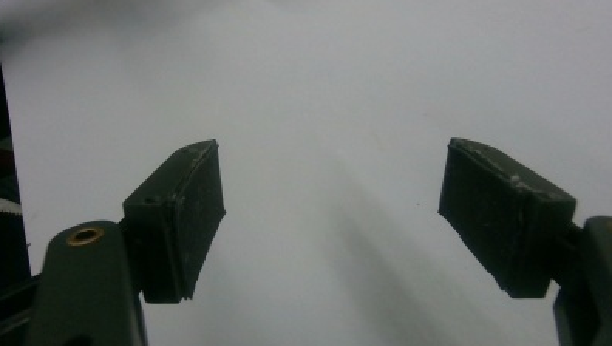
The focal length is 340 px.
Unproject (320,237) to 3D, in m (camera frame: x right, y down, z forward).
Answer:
(0.007, 0.032, 0.167)

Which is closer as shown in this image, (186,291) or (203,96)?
(186,291)

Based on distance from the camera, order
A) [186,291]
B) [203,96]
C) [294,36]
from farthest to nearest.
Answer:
1. [294,36]
2. [203,96]
3. [186,291]

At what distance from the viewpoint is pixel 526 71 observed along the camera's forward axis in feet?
0.660

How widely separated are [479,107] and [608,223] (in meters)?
0.142

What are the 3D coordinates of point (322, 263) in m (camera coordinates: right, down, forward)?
(0.008, 0.043, 0.159)

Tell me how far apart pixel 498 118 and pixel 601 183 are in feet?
0.185

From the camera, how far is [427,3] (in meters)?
0.260

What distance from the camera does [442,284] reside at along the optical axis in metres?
0.142

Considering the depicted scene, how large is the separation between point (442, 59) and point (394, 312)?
0.165 m

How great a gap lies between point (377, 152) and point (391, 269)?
6.7 cm

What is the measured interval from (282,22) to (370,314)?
239mm

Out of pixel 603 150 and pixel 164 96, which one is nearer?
pixel 603 150

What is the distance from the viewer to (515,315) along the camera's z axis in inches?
5.13

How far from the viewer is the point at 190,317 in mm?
157

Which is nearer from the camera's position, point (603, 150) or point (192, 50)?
point (603, 150)

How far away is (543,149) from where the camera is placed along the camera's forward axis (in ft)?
0.555

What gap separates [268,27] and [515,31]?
18.5 cm

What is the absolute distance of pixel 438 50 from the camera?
22.7 centimetres

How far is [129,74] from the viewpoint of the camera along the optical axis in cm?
28.3

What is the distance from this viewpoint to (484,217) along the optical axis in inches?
3.22

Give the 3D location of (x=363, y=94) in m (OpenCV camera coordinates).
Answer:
(0.037, -0.050, 0.216)

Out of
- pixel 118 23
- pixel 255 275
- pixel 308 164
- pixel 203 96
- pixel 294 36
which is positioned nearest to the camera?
pixel 255 275
